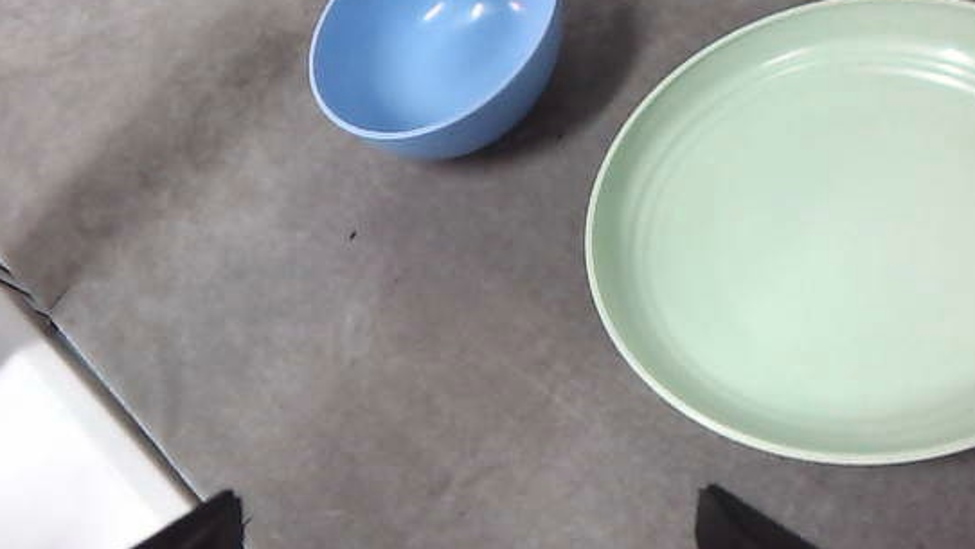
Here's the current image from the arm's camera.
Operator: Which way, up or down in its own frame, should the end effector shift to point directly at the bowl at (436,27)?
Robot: In gripper coordinates, the vertical direction toward the bowl at (436,27) is up.
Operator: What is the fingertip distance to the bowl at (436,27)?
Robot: Straight-line range from the fingertips to the bowl at (436,27): 38.7cm.
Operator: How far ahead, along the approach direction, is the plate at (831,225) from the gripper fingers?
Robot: Along where the gripper points, the separation between its tips and the plate at (831,225) is 22.1cm.
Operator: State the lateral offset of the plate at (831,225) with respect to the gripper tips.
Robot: The left-right offset of the plate at (831,225) with respect to the end effector is 14.8cm to the right.
